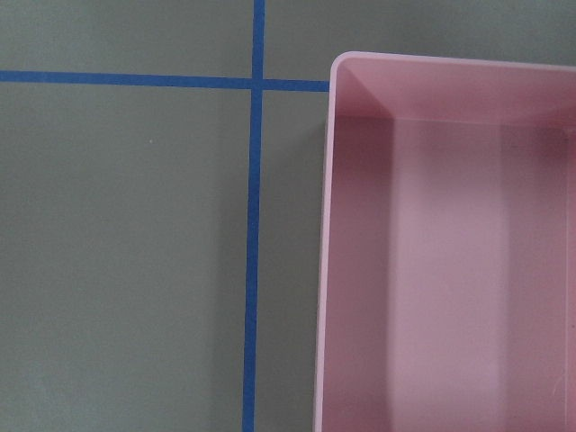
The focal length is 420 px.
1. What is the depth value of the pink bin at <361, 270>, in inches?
14.4 in.
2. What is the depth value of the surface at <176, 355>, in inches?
14.1 in.
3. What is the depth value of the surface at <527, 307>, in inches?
14.6 in.
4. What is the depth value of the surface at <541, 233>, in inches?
14.7 in.
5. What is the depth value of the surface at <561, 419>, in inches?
14.4 in.
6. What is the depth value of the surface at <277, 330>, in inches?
14.3 in.
